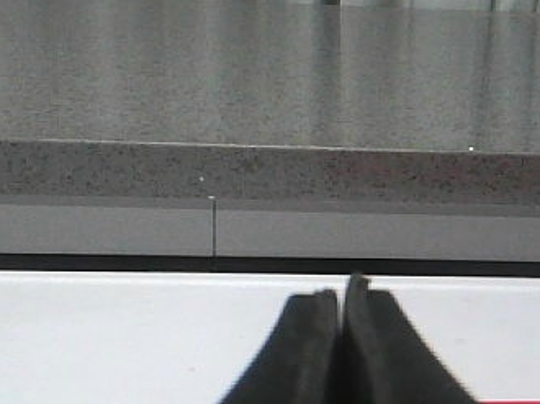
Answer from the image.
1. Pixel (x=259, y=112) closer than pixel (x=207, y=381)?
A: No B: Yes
A
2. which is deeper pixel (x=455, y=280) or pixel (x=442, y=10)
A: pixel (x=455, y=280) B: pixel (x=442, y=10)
B
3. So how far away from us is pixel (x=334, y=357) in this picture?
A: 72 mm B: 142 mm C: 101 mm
C
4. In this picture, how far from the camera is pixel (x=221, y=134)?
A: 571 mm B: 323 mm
A
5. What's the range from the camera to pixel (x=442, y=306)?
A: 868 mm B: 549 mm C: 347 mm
B
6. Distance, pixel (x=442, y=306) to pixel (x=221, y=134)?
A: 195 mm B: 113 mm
A
